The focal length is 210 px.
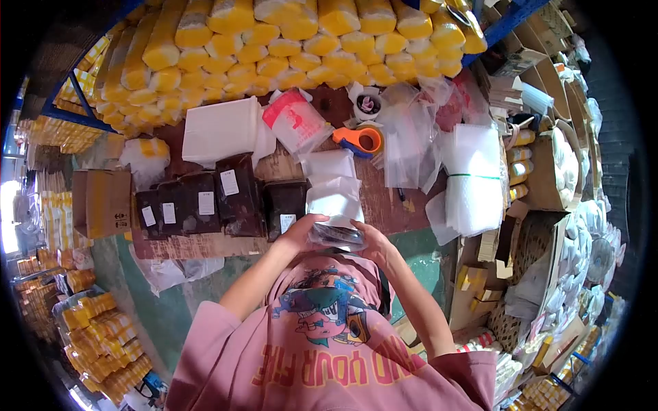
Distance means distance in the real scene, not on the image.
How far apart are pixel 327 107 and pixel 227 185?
424mm

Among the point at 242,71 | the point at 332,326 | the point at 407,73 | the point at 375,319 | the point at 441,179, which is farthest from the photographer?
the point at 441,179

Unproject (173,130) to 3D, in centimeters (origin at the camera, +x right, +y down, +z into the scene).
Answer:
(-59.6, -29.0, 66.6)

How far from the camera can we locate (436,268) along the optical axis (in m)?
1.435

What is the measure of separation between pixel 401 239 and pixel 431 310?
43.59 inches

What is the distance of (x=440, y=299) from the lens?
1419 mm

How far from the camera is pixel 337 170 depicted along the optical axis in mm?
660

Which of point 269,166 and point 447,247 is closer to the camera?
point 269,166

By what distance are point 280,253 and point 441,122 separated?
679mm

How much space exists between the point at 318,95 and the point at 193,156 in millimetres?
489

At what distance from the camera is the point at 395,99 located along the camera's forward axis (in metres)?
0.641

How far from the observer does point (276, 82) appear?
58.2 cm

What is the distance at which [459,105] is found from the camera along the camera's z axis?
0.585 meters

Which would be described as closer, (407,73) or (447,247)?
(407,73)

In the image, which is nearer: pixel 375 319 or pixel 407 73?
pixel 375 319

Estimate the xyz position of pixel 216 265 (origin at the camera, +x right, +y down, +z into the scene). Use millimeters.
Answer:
(-738, 442, 1316)

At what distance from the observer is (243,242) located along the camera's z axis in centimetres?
69.8

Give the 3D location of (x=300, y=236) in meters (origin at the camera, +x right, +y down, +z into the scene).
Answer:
(-0.044, 0.075, 0.467)

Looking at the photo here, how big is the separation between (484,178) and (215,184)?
2.861ft

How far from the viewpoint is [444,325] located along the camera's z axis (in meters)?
0.314

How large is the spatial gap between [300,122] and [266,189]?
24.6 centimetres

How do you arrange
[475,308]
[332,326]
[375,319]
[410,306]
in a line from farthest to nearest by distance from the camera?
[475,308], [410,306], [332,326], [375,319]

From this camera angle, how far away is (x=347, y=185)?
2.120ft
